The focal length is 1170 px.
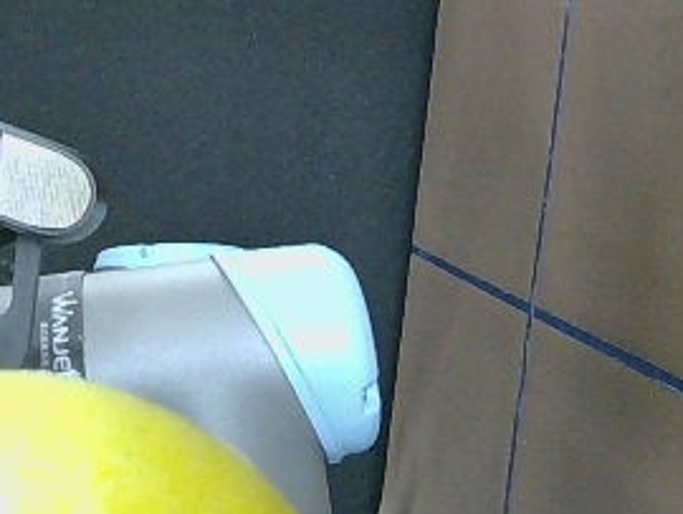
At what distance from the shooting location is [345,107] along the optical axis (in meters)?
1.40

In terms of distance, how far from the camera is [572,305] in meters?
0.96

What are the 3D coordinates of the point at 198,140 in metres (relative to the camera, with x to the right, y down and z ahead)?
(-0.169, -0.137, 1.367)

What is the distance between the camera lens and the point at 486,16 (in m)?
1.23

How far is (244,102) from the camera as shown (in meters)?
1.37

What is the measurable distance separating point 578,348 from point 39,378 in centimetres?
82.5

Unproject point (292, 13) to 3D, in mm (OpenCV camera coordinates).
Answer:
(-58, -286, 1366)

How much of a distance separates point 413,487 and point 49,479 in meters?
1.25

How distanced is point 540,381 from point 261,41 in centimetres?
56.2

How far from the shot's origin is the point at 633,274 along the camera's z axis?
86.5 centimetres

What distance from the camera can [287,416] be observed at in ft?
1.15

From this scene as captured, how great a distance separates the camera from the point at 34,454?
0.437 ft

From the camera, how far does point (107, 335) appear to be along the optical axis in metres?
0.33

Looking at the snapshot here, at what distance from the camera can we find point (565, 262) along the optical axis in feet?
3.23

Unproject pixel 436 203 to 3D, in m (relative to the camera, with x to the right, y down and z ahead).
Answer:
(0.107, -0.061, 1.349)

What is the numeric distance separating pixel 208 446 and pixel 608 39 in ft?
2.74
